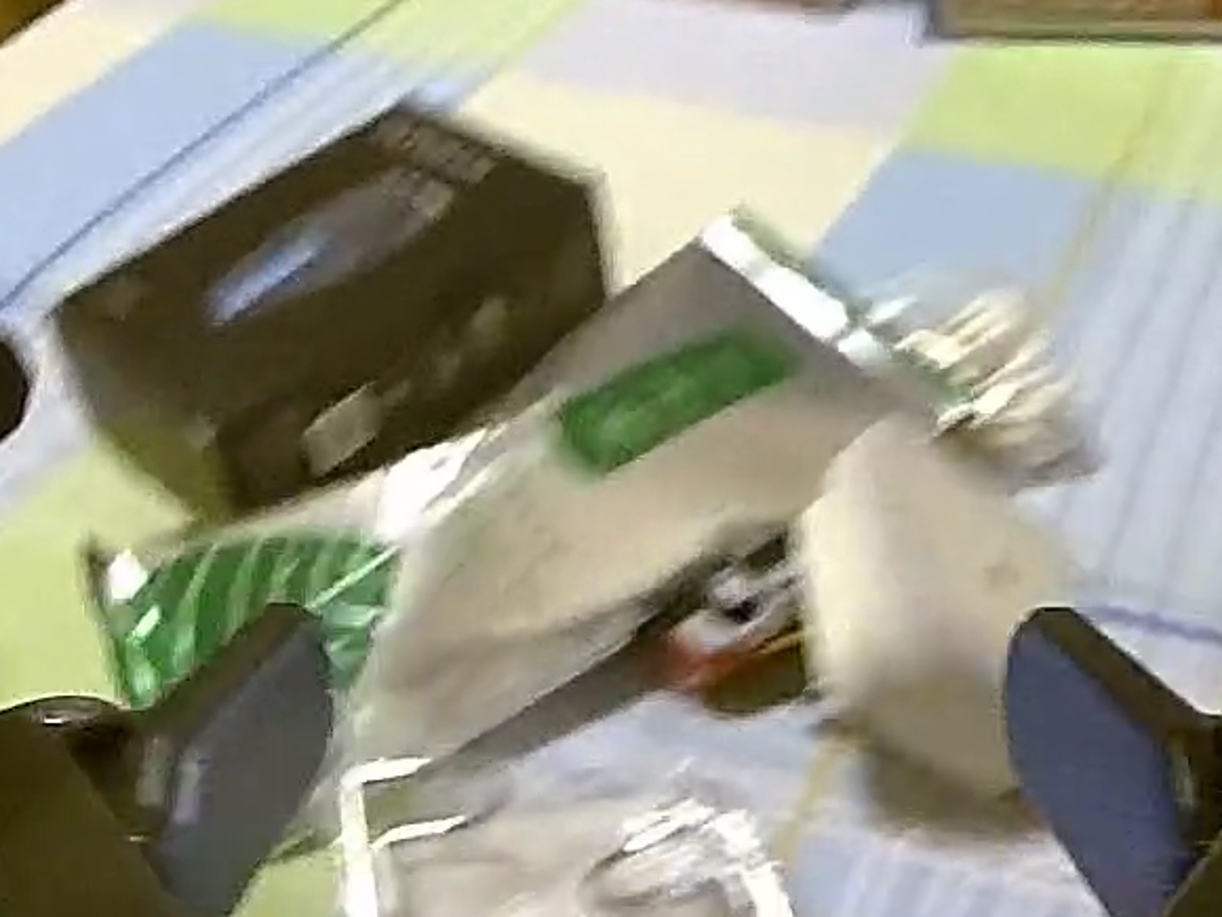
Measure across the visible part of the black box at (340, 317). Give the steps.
Actual size ≈ 13.7 cm
Edge pixels: (116, 446), (582, 179)
Apparent size = √((582 - 116)² + (446 - 179)²) = 537 px
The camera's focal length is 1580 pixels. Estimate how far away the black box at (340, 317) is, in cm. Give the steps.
Depth = focal length · actual size / apparent size = 1580 · 13.7 / 537 = 40.3 cm
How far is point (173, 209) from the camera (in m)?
0.493
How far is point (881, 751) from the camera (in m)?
0.306
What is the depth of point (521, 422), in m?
0.326
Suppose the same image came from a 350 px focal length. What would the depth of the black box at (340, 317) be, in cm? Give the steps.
Depth = focal length · actual size / apparent size = 350 · 13.7 / 537 = 8.9 cm
